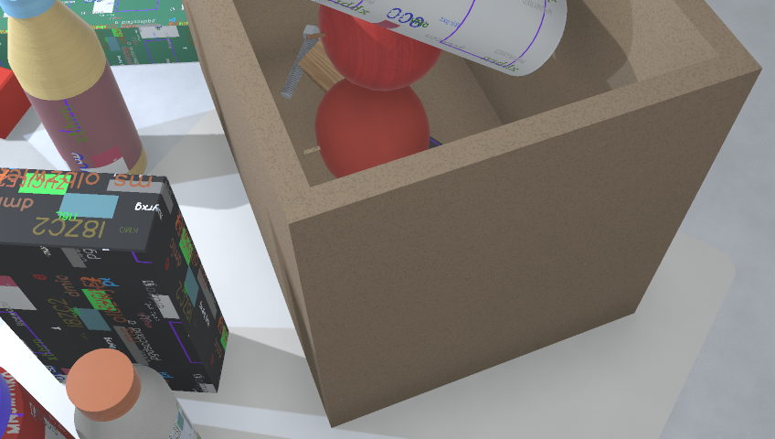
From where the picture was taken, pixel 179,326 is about 42.0 cm away.
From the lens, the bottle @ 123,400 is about 37.1 cm away.
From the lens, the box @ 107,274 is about 37.8 cm away.
